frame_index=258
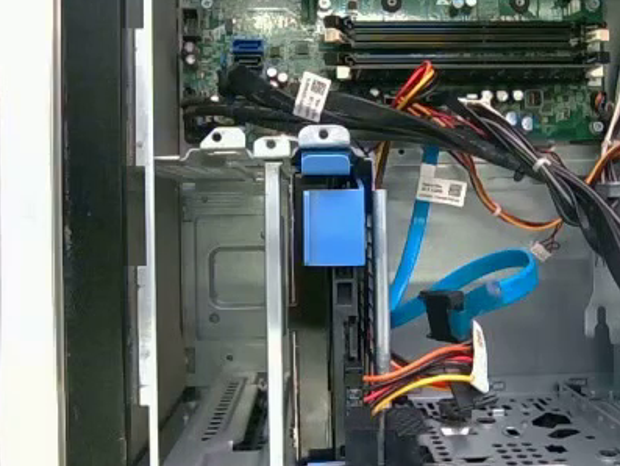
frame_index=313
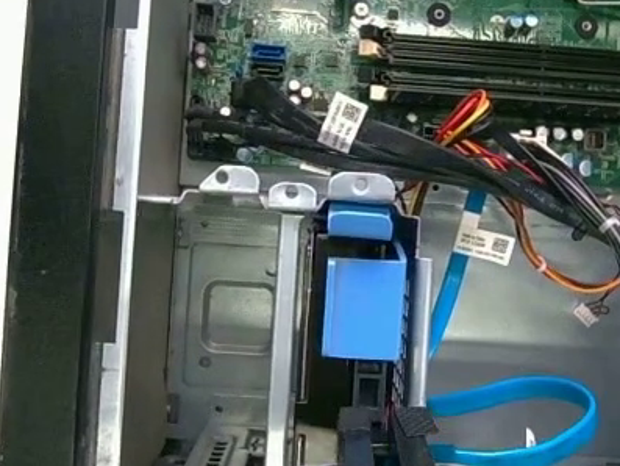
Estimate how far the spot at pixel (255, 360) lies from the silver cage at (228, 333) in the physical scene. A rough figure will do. 0.02 m
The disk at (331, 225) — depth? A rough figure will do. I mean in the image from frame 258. 0.21 m
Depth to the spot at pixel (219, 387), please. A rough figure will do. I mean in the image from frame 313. 0.32 m
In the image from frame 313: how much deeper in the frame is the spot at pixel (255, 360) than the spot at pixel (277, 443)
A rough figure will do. 0.15 m
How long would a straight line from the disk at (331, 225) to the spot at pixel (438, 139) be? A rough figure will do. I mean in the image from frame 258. 0.10 m
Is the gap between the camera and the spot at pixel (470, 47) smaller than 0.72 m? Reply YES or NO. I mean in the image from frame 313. YES
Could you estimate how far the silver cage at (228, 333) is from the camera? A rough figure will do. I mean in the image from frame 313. 0.32 m
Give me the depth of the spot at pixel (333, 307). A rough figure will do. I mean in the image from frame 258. 0.22 m
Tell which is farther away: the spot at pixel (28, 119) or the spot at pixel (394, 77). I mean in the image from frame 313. The spot at pixel (394, 77)
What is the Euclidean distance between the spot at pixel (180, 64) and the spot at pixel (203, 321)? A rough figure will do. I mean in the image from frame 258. 0.15 m
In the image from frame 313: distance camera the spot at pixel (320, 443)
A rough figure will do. 0.17 m
